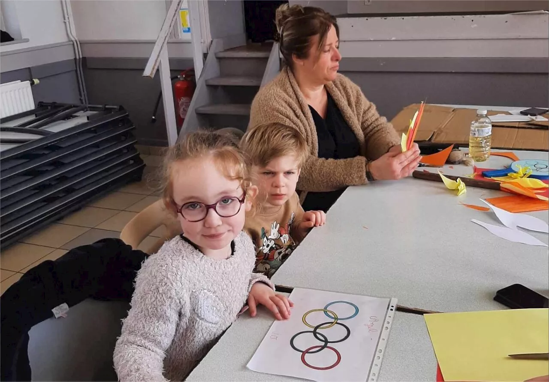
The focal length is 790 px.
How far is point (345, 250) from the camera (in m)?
2.139
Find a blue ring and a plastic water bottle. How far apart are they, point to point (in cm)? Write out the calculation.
Blue ring: pixel (343, 317), depth ≈ 184.8 cm
Plastic water bottle: pixel (480, 137), depth ≈ 278.9 cm
Gap across the image ≈ 75.0 cm
Depth gap = 278.9 - 184.8 = 94.1 cm
Total distance = sqrt(gap across the image^2 + depth gap^2) = sqrt(75.0^2 + 94.1^2) = 120.3 cm
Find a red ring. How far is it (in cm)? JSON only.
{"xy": [321, 368], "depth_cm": 170.9}
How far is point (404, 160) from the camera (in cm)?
255.4
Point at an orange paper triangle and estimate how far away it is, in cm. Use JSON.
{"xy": [437, 157], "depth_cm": 277.3}
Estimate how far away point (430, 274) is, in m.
1.993
